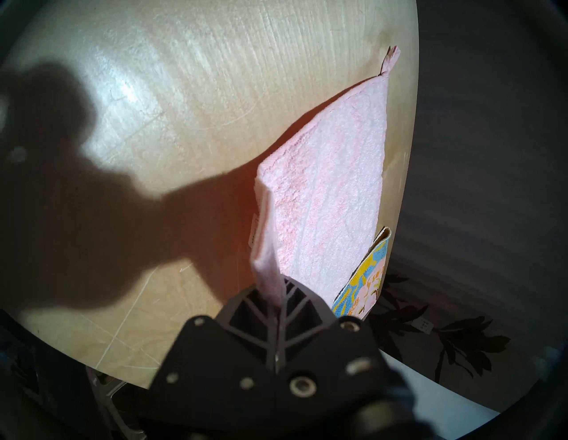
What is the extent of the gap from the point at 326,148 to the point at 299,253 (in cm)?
11.5

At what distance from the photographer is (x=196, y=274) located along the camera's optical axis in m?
0.156

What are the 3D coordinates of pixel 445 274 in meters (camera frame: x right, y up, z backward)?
(1.001, -0.335, -1.188)

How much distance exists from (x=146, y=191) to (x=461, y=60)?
3.453ft

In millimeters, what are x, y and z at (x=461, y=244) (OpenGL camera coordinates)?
(956, -136, -1021)

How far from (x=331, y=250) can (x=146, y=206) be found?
24.6 centimetres

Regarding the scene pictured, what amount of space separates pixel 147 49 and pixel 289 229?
170 mm

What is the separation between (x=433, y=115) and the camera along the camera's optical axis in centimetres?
80.9

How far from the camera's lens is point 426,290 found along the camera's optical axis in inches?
54.15

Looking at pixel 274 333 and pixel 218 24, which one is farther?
pixel 218 24

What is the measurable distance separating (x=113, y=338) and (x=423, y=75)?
1132mm

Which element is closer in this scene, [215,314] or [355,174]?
[215,314]

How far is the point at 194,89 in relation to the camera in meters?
0.110

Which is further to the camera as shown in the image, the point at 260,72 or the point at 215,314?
the point at 215,314

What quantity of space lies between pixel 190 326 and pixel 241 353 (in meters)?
0.023

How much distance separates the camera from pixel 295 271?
24.8 centimetres

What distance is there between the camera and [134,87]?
89 mm

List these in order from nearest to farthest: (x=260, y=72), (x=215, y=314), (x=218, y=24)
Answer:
1. (x=218, y=24)
2. (x=260, y=72)
3. (x=215, y=314)

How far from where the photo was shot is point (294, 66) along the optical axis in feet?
0.495

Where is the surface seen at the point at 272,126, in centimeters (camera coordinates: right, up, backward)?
(-0.6, 6.9, -15.8)

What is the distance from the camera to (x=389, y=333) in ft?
4.236

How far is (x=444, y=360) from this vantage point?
107.6 cm

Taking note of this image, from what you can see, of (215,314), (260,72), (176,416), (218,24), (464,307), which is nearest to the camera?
(176,416)
